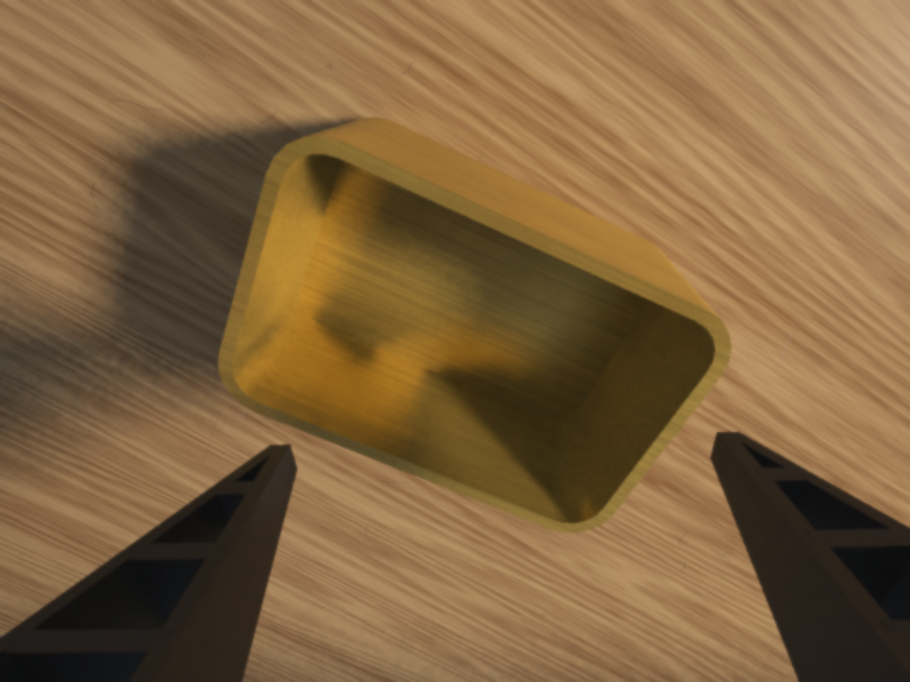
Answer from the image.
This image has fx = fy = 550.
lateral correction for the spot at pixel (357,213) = left
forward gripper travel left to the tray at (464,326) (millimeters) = 65
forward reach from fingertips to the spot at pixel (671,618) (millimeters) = 50
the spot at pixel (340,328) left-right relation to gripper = left
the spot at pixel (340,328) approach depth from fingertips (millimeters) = 68
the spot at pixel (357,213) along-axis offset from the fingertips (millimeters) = 71
